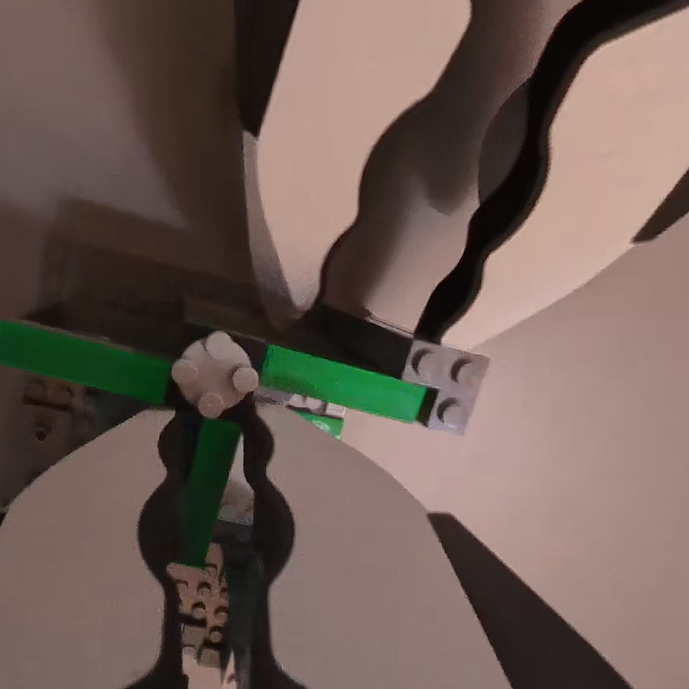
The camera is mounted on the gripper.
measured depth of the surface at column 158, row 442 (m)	0.11
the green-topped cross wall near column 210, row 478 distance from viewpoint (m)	0.12
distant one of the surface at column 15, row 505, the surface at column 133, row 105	surface at column 133, row 105
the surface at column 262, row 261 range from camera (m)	0.15
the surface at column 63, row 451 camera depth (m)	0.18
